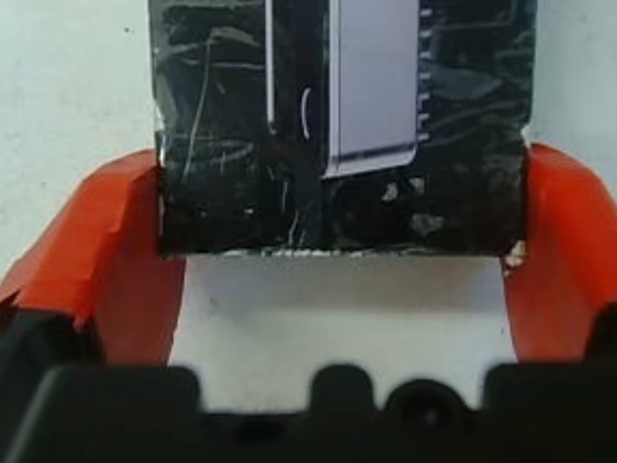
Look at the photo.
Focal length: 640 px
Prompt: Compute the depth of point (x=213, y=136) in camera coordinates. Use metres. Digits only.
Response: 0.101

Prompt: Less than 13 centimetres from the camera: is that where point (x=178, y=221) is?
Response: Yes.

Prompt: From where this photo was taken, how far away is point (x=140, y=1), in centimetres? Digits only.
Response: 12.4

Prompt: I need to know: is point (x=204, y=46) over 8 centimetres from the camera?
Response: Yes.

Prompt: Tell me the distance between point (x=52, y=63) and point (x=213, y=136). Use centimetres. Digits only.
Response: 4.4

